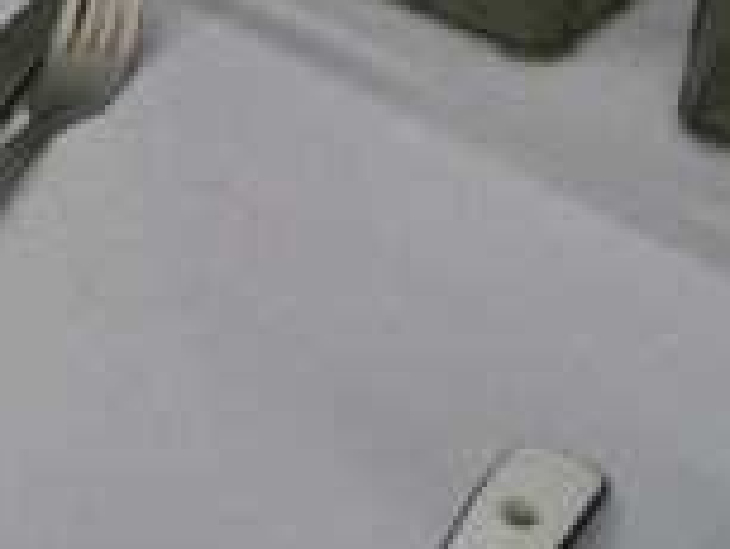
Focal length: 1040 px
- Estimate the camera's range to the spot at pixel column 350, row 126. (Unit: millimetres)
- About 240 millimetres.
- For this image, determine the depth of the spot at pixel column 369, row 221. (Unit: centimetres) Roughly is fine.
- About 22 centimetres.
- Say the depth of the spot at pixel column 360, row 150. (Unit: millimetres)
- About 233 millimetres.
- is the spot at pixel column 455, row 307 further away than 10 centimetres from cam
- Yes.
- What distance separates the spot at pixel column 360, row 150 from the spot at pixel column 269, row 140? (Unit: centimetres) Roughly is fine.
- About 2 centimetres.
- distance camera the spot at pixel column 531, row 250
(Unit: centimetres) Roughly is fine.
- About 21 centimetres.
